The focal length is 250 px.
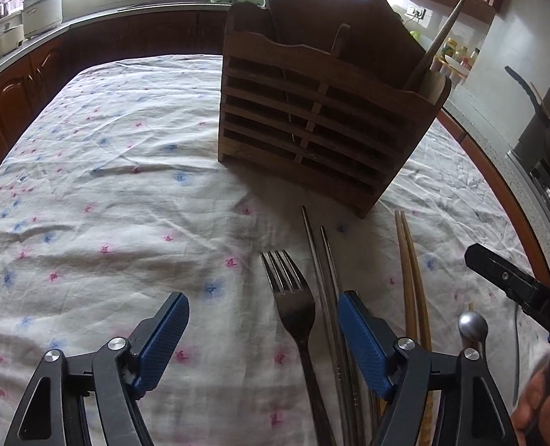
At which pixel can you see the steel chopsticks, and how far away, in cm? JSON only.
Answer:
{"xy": [319, 264], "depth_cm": 17.0}

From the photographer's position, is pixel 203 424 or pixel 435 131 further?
pixel 435 131

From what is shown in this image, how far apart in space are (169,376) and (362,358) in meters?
0.099

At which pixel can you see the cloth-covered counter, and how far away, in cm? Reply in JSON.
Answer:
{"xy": [111, 190], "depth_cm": 16.7}

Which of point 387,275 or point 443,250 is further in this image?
point 443,250

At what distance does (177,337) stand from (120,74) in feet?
1.373

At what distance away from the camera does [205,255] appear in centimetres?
15.5

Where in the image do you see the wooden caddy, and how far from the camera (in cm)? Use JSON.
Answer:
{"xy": [321, 125], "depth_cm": 16.4}

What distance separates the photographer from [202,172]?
0.647 ft

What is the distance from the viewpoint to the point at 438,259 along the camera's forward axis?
20.2 centimetres

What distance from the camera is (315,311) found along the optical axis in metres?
0.150

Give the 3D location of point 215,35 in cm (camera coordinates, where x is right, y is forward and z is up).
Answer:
(-27.1, 92.7, 91.4)

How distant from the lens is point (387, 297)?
0.545ft

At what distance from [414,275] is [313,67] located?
176 mm

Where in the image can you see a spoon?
(472, 325)

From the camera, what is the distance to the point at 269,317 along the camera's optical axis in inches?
5.56

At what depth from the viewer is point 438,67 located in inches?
30.68

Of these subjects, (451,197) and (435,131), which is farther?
(435,131)

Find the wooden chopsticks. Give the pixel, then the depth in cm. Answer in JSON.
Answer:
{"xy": [410, 275], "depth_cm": 18.3}

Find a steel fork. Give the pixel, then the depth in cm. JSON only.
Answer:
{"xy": [293, 310], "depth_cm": 14.5}

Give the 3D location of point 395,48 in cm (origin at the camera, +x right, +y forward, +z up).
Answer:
(9.7, 14.3, 13.8)

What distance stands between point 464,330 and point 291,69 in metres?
0.250

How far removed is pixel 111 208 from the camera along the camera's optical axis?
0.158 metres
